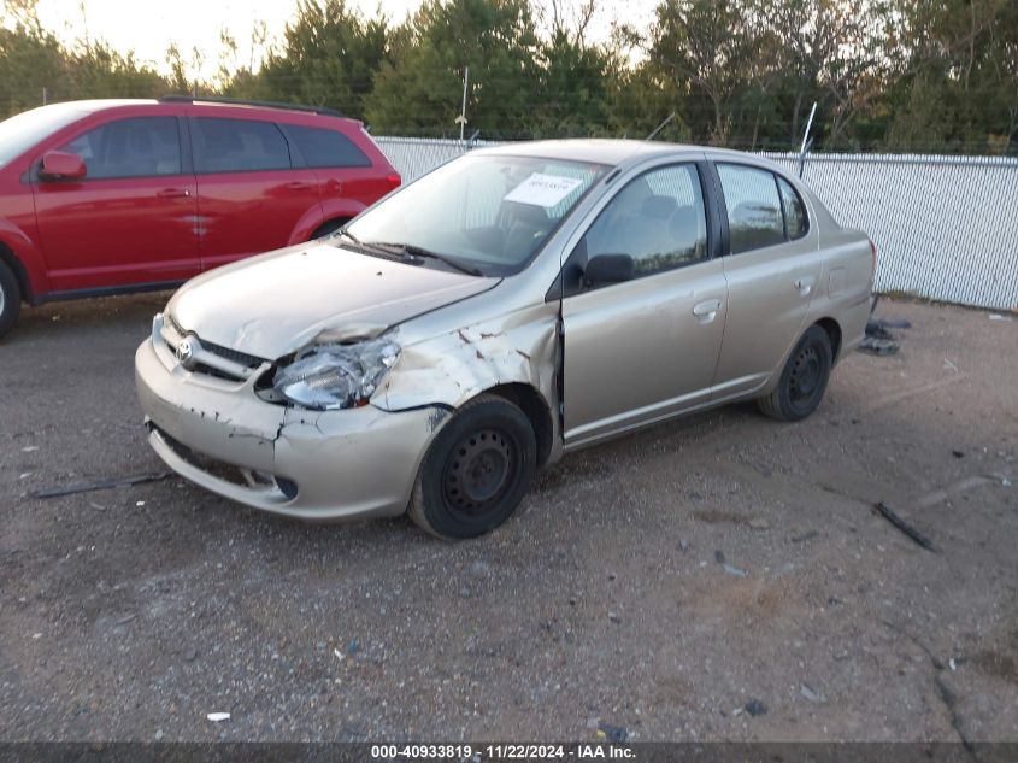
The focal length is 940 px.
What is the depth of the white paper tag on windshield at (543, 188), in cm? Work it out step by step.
Endpoints: (504, 198), (582, 180)
Actual size ~ 41.0 cm
Size in the image = sqrt((582 - 504)**2 + (198 - 180)**2) = 80 px
Depth = focal length * actual size / size in the image = 940 * 41.0 / 80 = 481.8 cm
